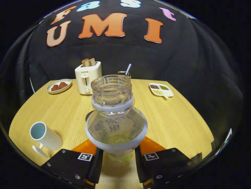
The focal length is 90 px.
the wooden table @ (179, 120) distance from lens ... 0.313 m
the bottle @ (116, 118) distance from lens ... 0.073 m
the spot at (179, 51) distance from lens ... 0.542 m
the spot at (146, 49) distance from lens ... 0.540 m
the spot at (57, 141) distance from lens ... 0.147 m
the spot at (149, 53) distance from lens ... 0.561 m
